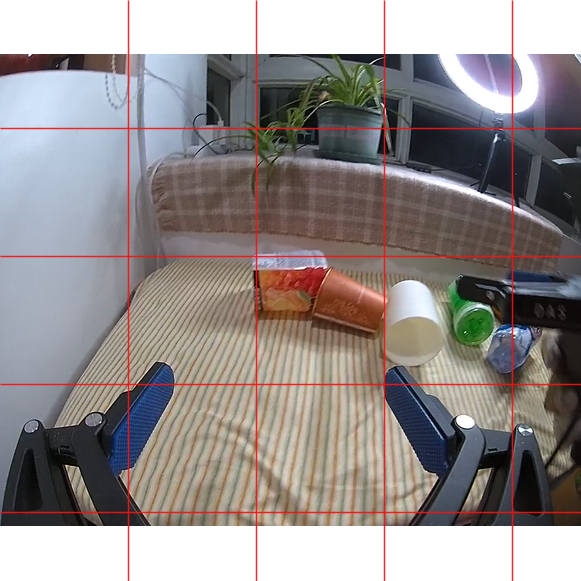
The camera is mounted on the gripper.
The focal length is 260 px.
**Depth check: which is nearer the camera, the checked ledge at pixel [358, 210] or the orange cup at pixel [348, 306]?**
The orange cup

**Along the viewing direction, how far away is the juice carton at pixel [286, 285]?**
Approximately 12 inches

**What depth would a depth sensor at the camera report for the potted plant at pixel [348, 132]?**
Approximately 16 inches

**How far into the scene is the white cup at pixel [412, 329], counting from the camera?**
Approximately 10 inches

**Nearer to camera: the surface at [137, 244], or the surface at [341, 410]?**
The surface at [341, 410]

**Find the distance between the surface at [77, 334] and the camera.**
Approximately 11 inches

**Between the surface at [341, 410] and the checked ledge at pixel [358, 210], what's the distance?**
Approximately 12 inches

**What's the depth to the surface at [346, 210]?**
Approximately 16 inches

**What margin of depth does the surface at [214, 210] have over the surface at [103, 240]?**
Approximately 4 inches

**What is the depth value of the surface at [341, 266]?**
Approximately 18 inches

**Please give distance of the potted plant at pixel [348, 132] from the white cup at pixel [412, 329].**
Approximately 15 inches

